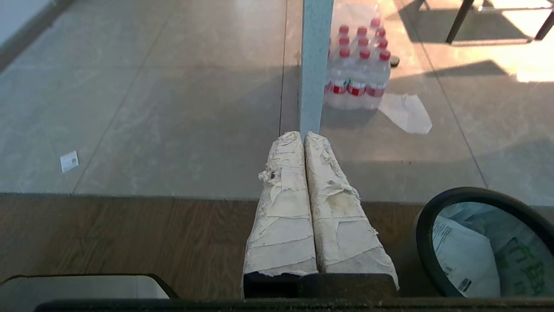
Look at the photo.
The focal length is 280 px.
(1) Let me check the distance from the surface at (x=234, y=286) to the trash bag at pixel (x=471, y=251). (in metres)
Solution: roughly 0.502 metres
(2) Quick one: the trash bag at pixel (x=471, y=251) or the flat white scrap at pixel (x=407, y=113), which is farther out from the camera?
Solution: The more distant is the flat white scrap.
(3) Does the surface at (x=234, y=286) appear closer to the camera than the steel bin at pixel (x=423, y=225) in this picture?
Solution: no
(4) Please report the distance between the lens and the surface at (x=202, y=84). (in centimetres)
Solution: Approximately 110.8 centimetres.
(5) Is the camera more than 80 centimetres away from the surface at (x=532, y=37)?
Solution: yes
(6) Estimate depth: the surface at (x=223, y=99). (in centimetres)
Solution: It's about 105.1 centimetres away.
